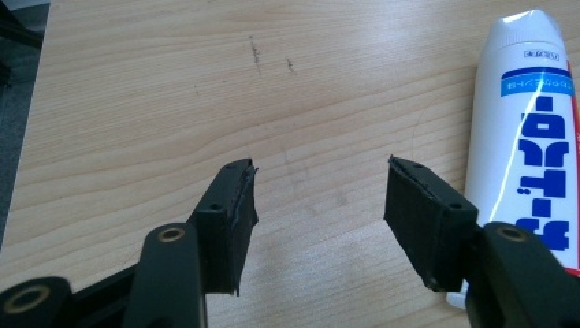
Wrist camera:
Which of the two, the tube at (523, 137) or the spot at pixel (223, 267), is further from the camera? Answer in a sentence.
Of the tube at (523, 137) and the spot at pixel (223, 267), the one sitting further away is the tube at (523, 137).

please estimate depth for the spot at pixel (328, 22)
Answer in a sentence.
The depth of the spot at pixel (328, 22) is 22.2 centimeters.

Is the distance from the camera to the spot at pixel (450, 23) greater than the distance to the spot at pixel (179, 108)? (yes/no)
Yes

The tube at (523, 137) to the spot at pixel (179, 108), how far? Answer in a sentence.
The direct distance between the tube at (523, 137) and the spot at pixel (179, 108) works out to 18.3 centimeters.

